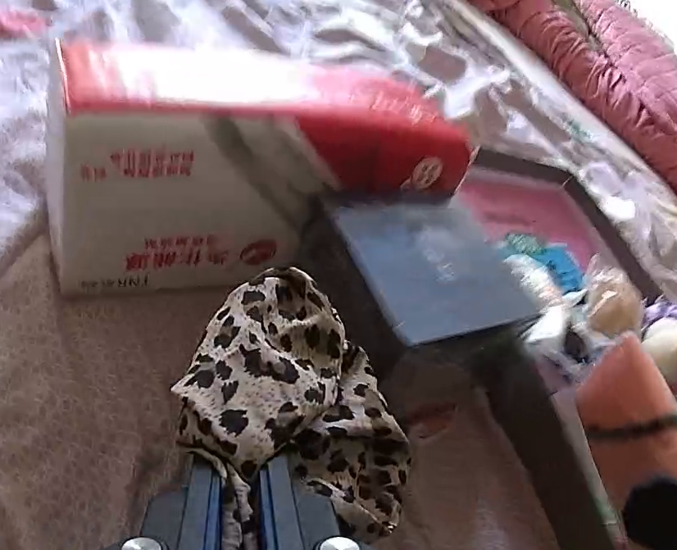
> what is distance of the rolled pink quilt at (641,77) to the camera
around 847 mm
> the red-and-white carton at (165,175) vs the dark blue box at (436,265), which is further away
the dark blue box
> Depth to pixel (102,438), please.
around 147 mm
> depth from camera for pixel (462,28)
around 696 mm
